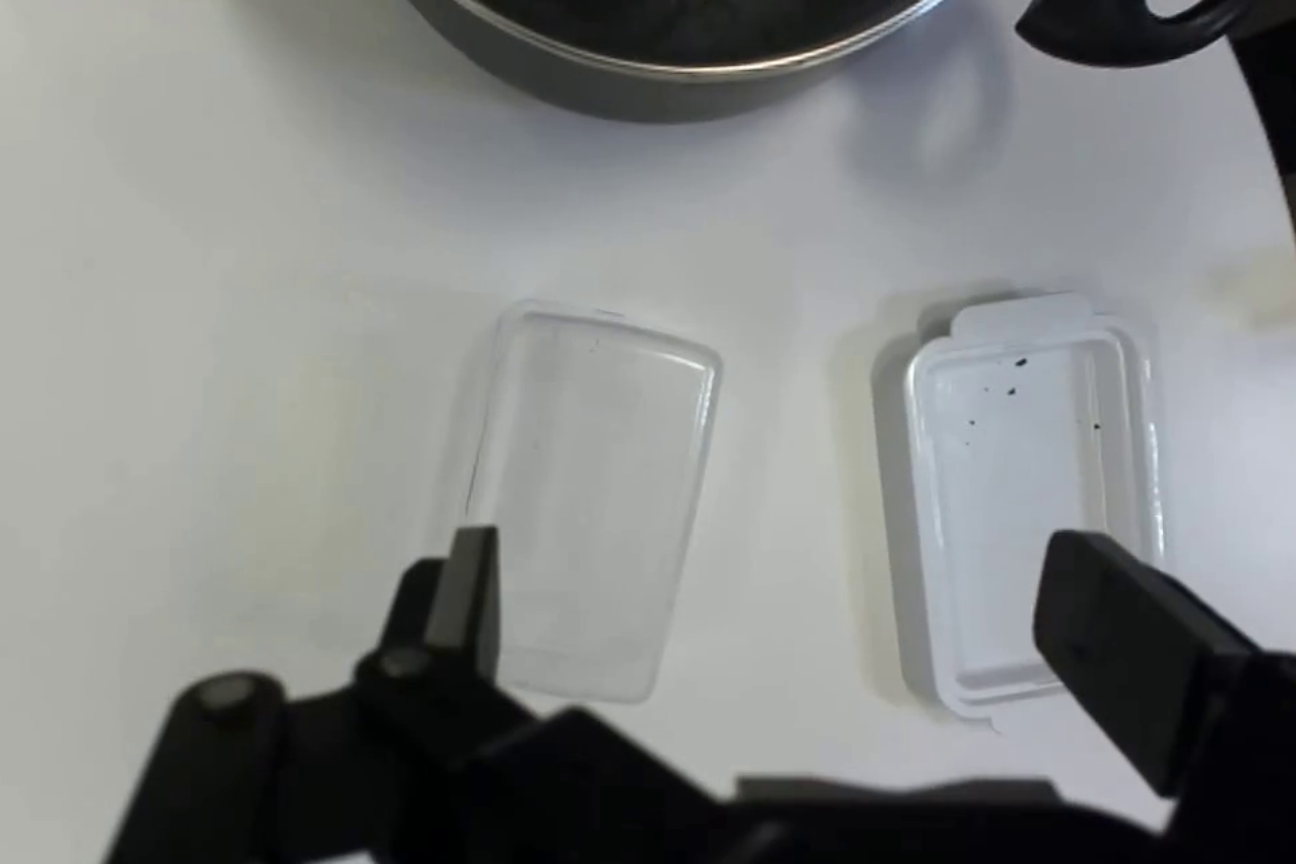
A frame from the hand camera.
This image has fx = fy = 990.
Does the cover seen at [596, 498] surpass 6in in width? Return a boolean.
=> false
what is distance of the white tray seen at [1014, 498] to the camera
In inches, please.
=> 16.6in from the camera.
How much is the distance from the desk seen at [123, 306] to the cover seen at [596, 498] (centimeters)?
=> Roughly 20.9cm in a straight line.
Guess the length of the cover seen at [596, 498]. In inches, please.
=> Maybe 6.4in.
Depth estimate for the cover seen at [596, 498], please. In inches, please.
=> About 16.4in from the camera.
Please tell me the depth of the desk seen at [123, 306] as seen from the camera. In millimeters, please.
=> 402mm, roughly.
